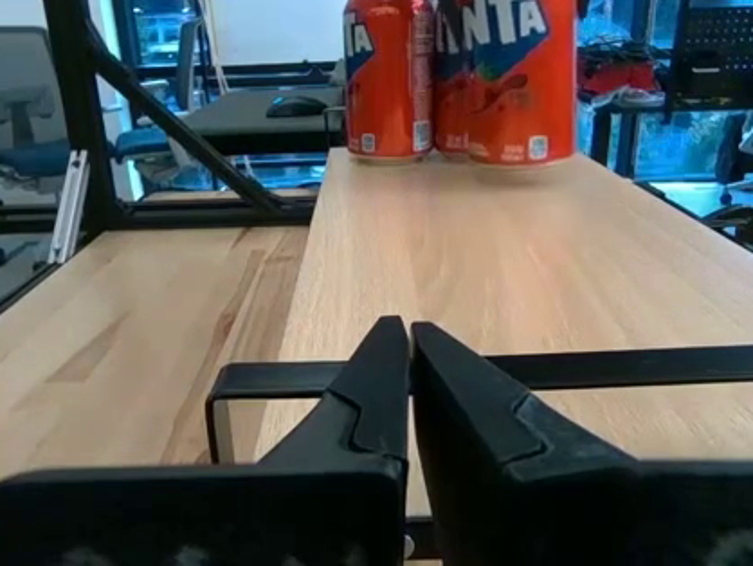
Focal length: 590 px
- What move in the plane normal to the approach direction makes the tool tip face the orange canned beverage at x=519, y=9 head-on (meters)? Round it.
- 0.07 m right, 0.06 m up.
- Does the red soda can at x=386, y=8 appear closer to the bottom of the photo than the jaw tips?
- No.
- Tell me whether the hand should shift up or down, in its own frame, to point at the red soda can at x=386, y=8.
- Up.
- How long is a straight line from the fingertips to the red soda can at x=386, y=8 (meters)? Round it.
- About 0.32 m.
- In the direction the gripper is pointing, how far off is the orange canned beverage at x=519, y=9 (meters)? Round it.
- About 0.25 m.
